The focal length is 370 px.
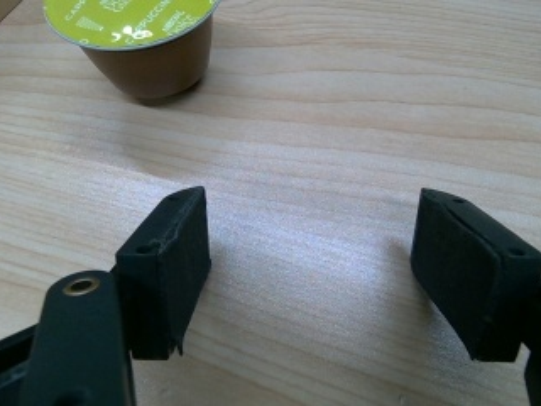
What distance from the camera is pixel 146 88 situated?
0.407 feet

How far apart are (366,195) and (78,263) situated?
0.295 ft

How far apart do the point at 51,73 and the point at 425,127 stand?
0.476 ft

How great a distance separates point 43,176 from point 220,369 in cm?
8.6

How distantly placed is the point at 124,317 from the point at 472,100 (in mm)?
138

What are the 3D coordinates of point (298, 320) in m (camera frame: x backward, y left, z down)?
(-0.099, -0.008, 0.032)

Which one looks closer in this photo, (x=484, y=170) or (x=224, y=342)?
(x=224, y=342)

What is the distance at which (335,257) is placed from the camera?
108 millimetres

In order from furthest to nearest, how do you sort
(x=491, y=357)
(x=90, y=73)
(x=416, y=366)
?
(x=90, y=73) → (x=416, y=366) → (x=491, y=357)

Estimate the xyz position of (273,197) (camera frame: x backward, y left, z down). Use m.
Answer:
(-0.118, -0.001, -0.002)

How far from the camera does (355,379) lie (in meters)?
0.092

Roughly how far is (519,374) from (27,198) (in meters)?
0.151

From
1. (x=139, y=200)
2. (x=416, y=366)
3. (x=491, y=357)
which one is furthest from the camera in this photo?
(x=139, y=200)

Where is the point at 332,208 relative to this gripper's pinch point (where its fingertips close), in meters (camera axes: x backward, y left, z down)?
(-0.004, -0.007, -0.007)

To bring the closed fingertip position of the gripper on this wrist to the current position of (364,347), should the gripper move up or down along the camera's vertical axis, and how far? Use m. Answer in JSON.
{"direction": "down", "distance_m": 0.029}

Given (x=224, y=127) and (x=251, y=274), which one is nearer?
(x=251, y=274)

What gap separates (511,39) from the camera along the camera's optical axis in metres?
0.153

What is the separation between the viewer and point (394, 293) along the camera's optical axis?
102 mm

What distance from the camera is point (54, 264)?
10.8 centimetres

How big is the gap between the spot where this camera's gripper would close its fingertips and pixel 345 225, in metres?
0.011

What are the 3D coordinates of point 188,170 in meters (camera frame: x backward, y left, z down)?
(-0.123, 0.027, -0.011)

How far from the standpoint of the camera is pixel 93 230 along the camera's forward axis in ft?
0.372

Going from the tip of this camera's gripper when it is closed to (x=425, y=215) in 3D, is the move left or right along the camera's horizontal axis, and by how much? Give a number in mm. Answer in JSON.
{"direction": "right", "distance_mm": 25}

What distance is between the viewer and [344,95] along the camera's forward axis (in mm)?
139

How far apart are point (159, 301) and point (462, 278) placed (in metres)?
0.059

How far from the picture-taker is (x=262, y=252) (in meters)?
0.109

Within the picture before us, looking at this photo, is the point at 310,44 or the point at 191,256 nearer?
the point at 191,256
